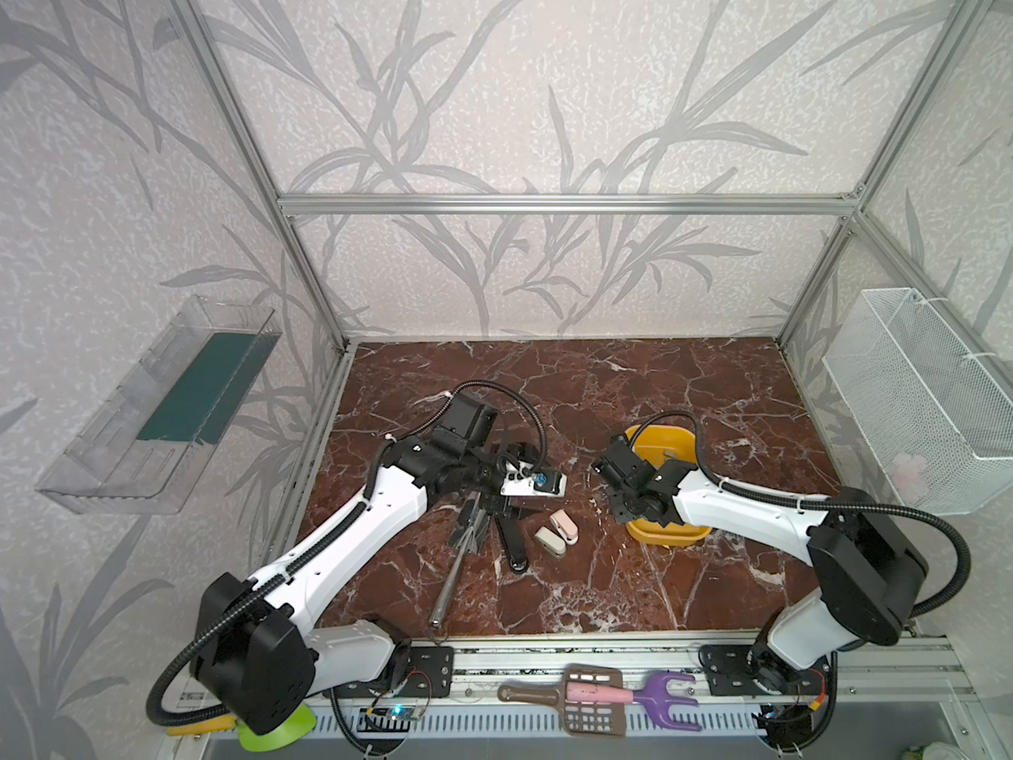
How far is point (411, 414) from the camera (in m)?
1.088
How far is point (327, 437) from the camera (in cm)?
105.5
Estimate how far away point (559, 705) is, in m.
0.700
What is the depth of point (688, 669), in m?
0.773
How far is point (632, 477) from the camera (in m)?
0.694
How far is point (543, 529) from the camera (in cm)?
88.4
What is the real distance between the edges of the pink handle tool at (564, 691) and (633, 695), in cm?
10.6
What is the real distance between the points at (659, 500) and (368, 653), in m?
0.429
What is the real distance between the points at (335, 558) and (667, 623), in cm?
60.2
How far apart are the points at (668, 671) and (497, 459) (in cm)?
47.1
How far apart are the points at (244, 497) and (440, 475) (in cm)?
57.2
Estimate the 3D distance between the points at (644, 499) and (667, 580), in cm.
30.6
